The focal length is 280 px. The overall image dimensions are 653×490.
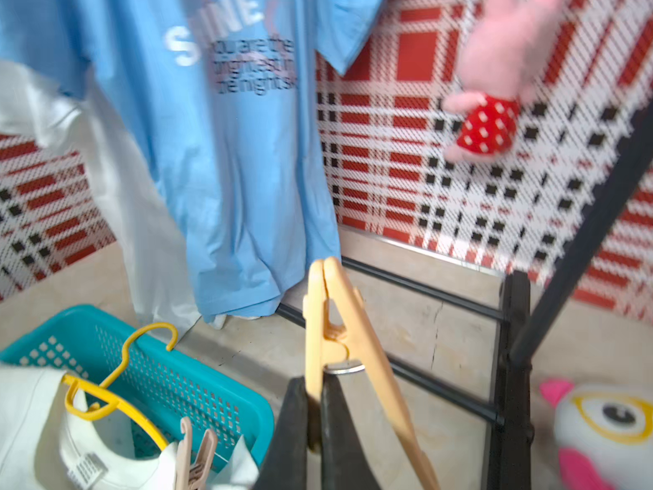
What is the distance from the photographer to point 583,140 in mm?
438

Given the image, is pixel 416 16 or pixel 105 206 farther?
pixel 416 16

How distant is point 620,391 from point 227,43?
572mm

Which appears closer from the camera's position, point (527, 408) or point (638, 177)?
point (638, 177)

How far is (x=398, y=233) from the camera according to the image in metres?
0.70

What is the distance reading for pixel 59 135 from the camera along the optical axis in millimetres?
309

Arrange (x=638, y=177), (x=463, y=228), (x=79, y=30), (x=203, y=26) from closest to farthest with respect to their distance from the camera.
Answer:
1. (x=638, y=177)
2. (x=79, y=30)
3. (x=203, y=26)
4. (x=463, y=228)

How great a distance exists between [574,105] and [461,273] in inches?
11.60

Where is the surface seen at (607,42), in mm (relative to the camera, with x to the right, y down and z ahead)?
(355, -240, 373)

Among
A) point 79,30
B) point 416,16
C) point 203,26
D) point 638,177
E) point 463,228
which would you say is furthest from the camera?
point 463,228

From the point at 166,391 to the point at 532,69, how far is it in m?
0.59

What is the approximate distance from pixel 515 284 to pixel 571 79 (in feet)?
0.95

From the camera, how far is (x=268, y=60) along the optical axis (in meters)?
0.37

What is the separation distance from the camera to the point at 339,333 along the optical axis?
0.306 feet

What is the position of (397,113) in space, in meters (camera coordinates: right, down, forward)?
(0.136, -0.239, 0.552)

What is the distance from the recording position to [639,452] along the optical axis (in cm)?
26.7

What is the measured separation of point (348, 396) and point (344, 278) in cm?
34.8

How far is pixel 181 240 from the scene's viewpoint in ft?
1.56

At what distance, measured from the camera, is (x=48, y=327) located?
352 millimetres

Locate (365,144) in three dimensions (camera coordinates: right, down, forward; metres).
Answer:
(0.085, -0.207, 0.622)

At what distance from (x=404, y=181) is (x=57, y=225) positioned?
806 millimetres

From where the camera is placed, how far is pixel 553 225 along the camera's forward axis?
519 mm

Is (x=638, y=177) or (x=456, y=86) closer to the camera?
(x=638, y=177)
